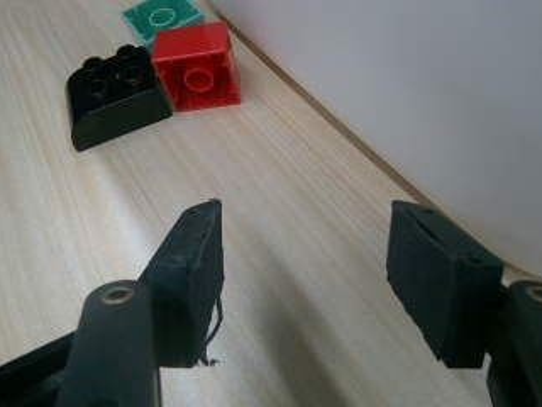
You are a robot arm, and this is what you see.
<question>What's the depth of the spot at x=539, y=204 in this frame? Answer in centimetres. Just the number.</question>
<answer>9.4</answer>
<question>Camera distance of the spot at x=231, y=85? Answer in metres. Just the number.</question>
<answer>0.171</answer>
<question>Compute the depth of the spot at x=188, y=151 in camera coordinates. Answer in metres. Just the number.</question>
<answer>0.167</answer>
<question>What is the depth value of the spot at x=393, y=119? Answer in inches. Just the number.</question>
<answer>4.7</answer>
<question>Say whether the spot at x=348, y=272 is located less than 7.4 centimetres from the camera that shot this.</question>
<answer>no</answer>
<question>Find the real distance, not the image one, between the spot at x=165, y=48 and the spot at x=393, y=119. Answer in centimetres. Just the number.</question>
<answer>9.8</answer>
